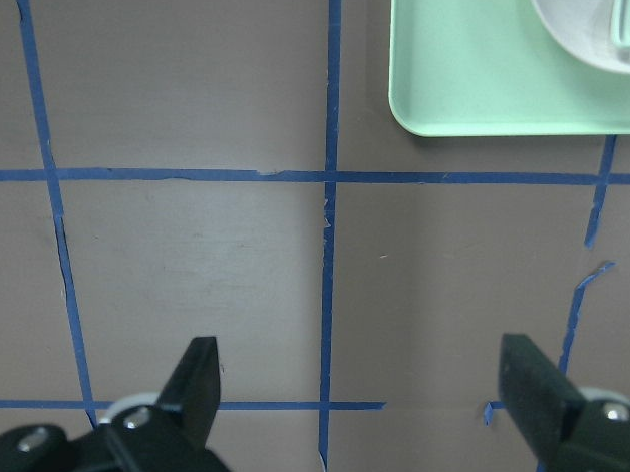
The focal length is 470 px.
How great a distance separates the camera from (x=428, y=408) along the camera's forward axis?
0.483 metres

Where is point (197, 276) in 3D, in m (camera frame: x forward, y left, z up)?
(0.432, 0.108, -0.037)

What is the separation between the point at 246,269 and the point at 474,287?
0.698 feet

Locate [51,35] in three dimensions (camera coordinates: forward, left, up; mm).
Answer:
(368, 206, 157)

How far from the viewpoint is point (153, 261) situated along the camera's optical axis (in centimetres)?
42.8

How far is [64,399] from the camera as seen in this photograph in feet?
1.565

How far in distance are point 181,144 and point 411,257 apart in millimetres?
225

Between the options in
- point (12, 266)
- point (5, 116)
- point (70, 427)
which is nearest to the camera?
point (5, 116)

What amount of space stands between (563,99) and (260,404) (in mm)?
397

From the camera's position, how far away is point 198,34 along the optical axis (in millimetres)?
368

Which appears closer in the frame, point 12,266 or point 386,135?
point 386,135

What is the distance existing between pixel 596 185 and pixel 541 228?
59 millimetres

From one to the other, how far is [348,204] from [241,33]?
164 mm

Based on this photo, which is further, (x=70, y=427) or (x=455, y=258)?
(x=70, y=427)

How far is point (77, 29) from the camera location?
0.367 meters

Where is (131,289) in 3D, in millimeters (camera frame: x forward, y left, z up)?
(436, 169, -49)

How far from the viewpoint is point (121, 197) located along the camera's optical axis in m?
0.410

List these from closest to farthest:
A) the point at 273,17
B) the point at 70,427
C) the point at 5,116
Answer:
the point at 273,17
the point at 5,116
the point at 70,427

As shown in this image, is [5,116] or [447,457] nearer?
[5,116]

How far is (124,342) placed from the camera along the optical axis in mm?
454

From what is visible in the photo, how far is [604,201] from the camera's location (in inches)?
16.17

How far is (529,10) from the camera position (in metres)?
0.361

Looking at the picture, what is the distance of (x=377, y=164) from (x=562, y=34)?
0.571 feet
